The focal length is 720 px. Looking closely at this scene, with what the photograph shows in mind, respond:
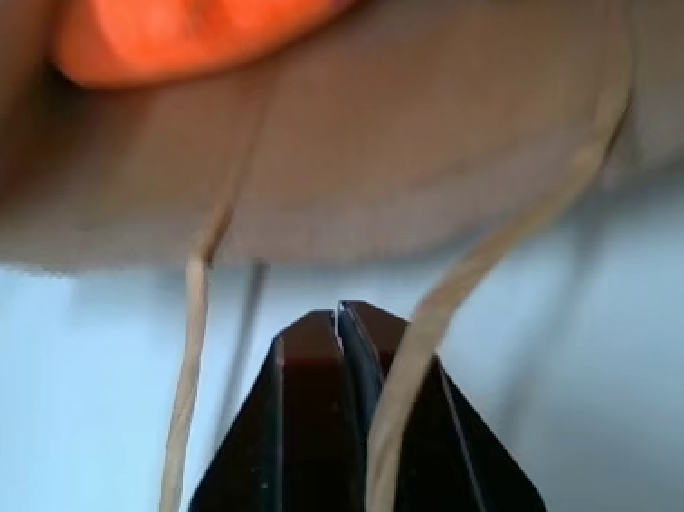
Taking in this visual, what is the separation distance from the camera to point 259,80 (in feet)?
0.469

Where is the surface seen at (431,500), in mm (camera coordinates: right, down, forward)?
(8, 21, 62)

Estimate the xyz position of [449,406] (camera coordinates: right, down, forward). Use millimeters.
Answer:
(10, 15, 70)

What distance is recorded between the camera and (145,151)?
0.157m

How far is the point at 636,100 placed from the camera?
93 mm

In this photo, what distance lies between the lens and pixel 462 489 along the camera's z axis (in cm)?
6.4

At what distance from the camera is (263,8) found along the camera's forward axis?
0.131 m

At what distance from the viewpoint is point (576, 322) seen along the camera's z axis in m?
0.118

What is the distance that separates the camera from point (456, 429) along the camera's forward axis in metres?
0.068

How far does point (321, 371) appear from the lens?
74 mm

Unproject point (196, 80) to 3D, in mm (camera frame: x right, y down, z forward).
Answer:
(-32, -39, 157)

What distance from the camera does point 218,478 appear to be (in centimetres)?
6.4
